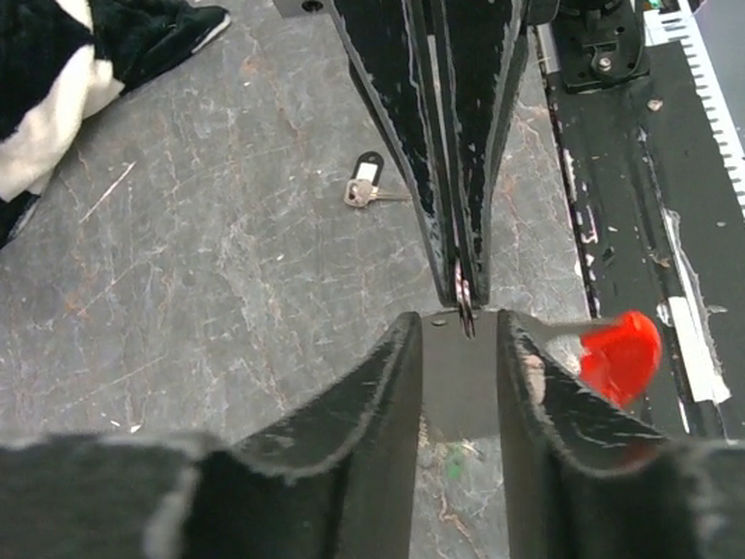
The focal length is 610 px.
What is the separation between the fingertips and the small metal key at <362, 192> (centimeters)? 34.2 centimeters
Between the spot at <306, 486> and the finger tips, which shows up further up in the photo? the finger tips
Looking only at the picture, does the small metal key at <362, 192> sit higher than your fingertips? yes
